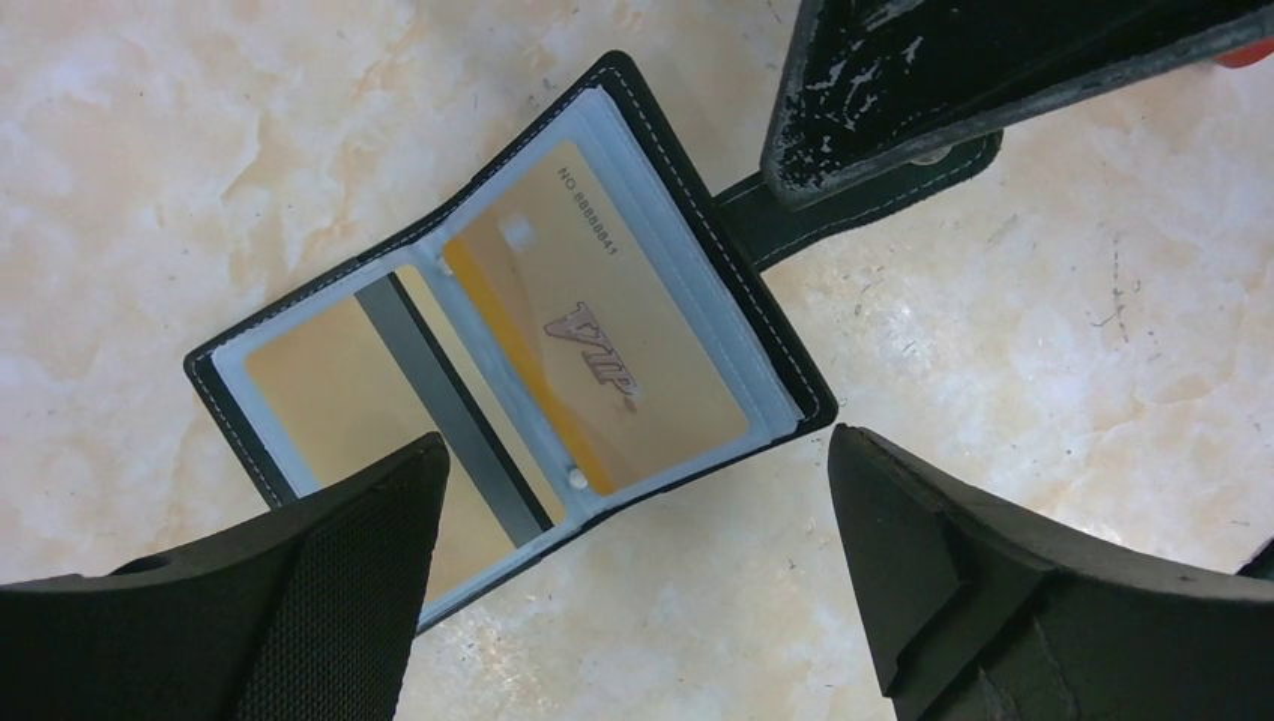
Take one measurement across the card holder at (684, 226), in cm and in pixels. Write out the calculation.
Actual size ≈ 10.2 cm
Edge pixels: (413, 224), (594, 524)
Apparent size = sqrt((594 - 413)^2 + (524 - 224)^2) = 350 px
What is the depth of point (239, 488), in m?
0.19
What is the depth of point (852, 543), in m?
0.14
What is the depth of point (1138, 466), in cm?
20.8
